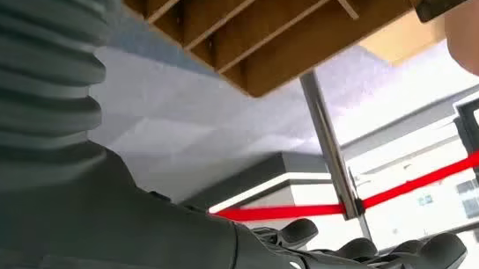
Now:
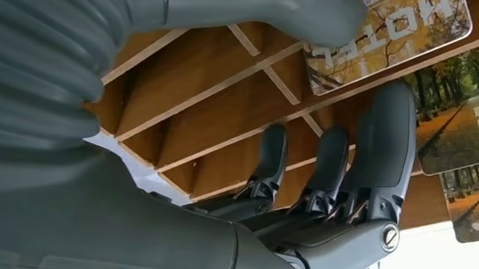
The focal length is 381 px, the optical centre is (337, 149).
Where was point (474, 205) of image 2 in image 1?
out of view
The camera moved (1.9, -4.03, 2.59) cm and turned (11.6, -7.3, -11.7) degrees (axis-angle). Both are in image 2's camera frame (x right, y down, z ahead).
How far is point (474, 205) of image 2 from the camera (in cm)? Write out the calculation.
In image 1: out of view, so can't triangulate
Estimated depth ~ 12.1 cm
